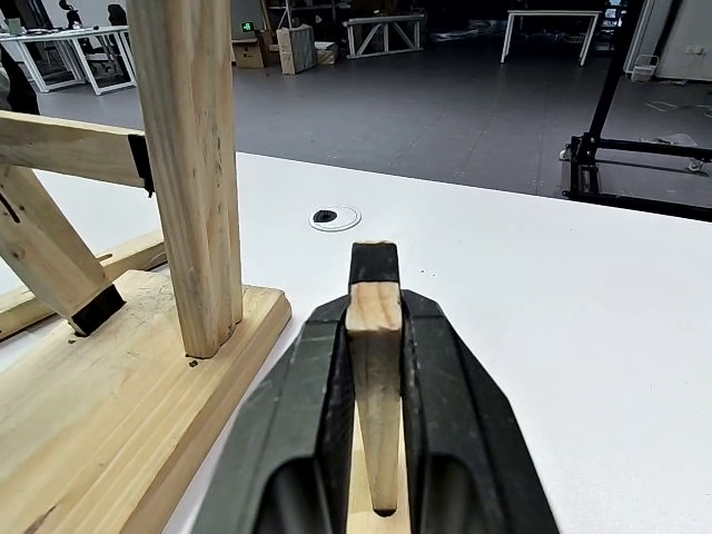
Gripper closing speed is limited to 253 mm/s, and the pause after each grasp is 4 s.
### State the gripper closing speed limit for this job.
The gripper closing speed limit is 253 mm/s.

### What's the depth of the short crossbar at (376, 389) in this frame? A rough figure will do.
0.09m

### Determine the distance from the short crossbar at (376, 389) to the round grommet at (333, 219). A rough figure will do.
0.27m

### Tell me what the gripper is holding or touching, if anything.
The gripper is holding a piece of light wood with a black end between its jaws.

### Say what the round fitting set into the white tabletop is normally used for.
It is normally used to pass cables through the tabletop.

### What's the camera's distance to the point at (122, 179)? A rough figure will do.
0.15m

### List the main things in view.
In view are a black gripper, a piece of wood in its jaws, a wooden frame on a thick base, a white tabletop with a round fitting, a black metal stand on casters, and white tables and boxes in the background.

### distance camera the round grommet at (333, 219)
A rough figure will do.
0.34m

